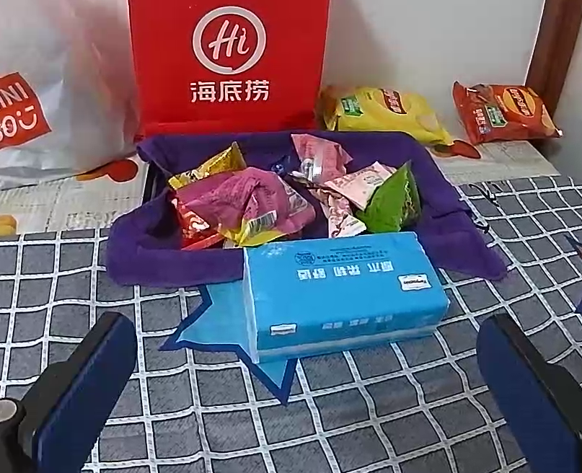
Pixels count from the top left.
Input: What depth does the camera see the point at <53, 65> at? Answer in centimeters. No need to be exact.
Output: 40 centimeters
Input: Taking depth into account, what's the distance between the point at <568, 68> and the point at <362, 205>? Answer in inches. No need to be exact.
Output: 22 inches
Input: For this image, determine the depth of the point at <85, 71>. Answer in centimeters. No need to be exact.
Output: 44 centimeters
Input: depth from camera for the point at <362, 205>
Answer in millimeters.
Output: 453 millimeters
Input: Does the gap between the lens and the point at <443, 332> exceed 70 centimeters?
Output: no
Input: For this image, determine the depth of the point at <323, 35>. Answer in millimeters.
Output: 479 millimeters
